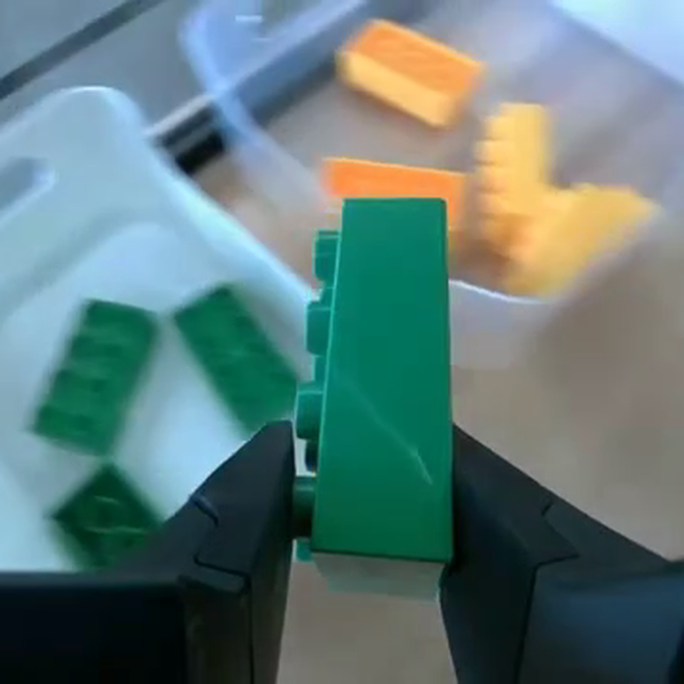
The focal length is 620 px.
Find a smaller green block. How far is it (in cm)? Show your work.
Location: (103, 519)
Edges: (68, 550), (135, 494)
Span in pixels = sqrt((135 - 68)^2 + (550 - 494)^2) = 87 px
Actual span ≈ 3.5 cm
Distance = focal length * actual span / span in pixels = 620 * 3.5 / 87 = 24.9 cm
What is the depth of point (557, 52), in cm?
34.8
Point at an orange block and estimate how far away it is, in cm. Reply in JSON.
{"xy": [354, 177], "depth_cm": 29.1}
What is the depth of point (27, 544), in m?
0.244
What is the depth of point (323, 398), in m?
0.094
